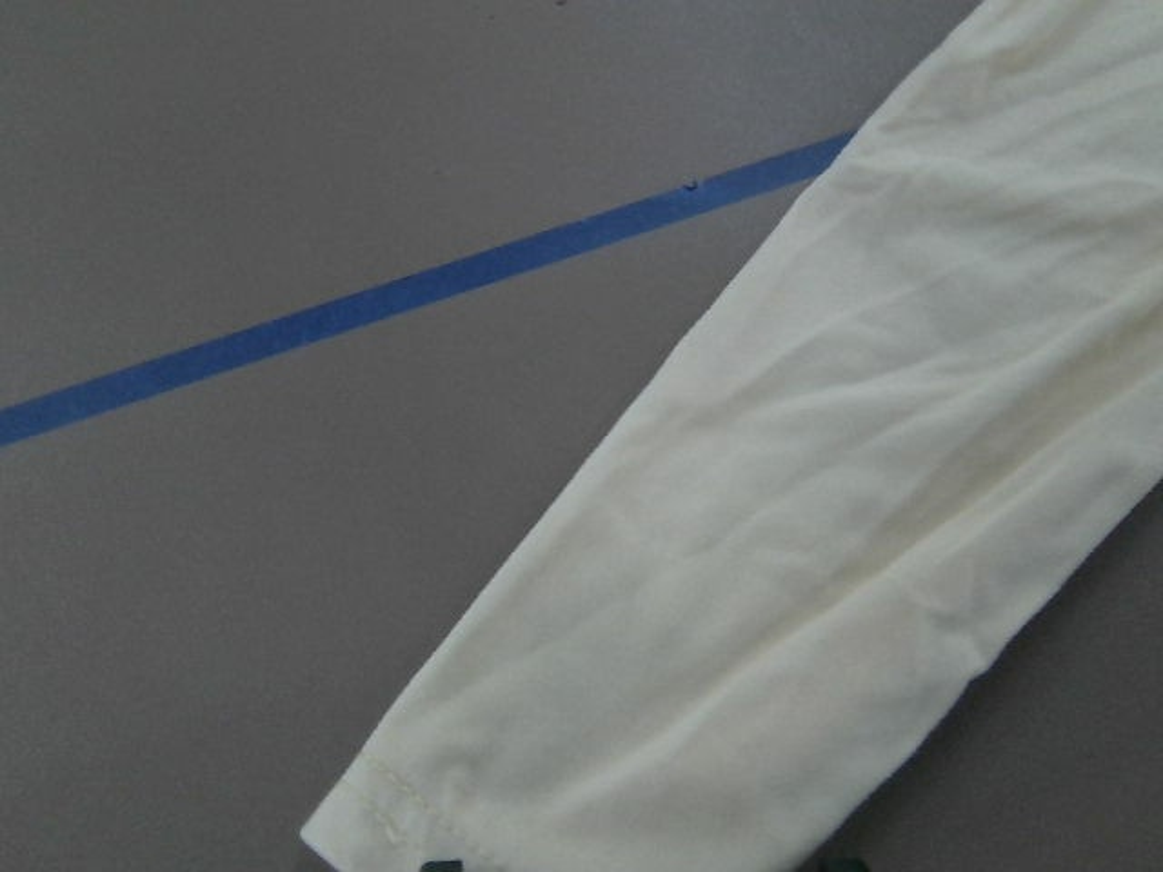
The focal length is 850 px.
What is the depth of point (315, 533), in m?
0.19
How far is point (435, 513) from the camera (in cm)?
19.2
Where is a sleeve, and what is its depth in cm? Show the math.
Position in the image: (898, 431)
Edges: (664, 363), (994, 656)
Size in the image = √((994 - 664)² + (656 - 363)²) = 441 px
Real size ≈ 9.5 cm
Distance from the camera = focal length × real size / size in the image = 850 × 9.5 / 441 = 18.3 cm
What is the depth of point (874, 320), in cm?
20.6
